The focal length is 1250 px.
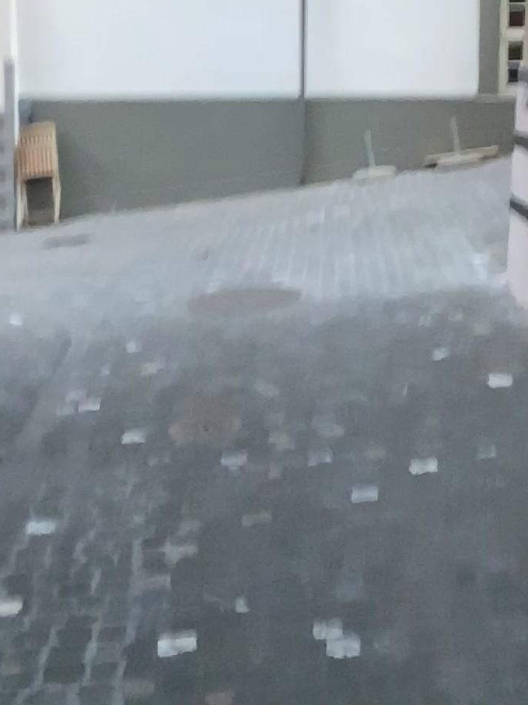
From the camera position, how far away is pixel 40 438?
16.6ft

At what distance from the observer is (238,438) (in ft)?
16.3

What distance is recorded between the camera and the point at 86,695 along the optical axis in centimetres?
309

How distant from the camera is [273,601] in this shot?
3.53m

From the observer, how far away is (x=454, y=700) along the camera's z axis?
2927 millimetres

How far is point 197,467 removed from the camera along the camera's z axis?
468 cm

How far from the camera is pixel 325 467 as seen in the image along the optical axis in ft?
15.0

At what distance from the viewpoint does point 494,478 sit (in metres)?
4.33
